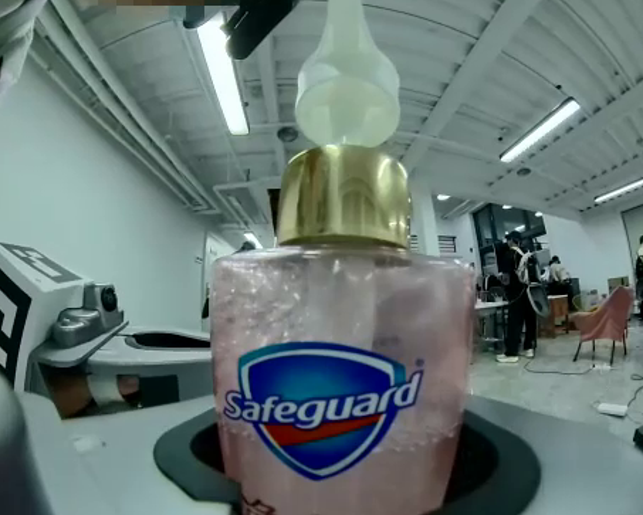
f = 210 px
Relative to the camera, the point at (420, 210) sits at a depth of 2.803 metres.
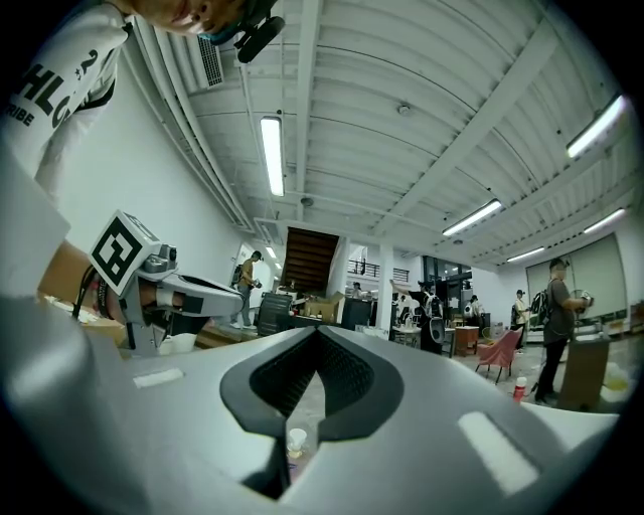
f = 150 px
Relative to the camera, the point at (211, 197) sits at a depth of 2.270 metres.
